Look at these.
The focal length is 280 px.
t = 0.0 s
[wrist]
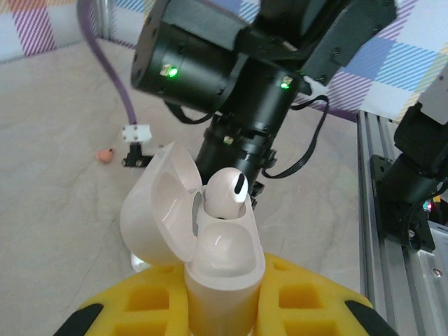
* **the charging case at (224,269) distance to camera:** 2.7 inches.
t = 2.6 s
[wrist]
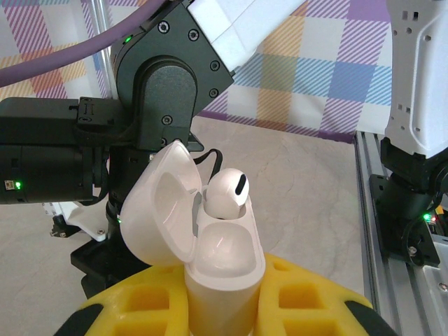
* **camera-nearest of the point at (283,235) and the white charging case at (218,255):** The white charging case at (218,255).
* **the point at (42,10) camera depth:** 24.7 inches.
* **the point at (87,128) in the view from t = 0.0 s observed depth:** 17.0 inches.
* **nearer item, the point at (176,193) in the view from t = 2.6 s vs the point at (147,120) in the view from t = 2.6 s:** The point at (176,193) in the view from t = 2.6 s.
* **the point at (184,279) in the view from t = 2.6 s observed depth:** 2.7 inches.
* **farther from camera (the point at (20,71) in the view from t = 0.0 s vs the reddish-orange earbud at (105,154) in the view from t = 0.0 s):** The point at (20,71) in the view from t = 0.0 s.
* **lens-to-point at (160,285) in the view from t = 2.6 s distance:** 2.6 inches.
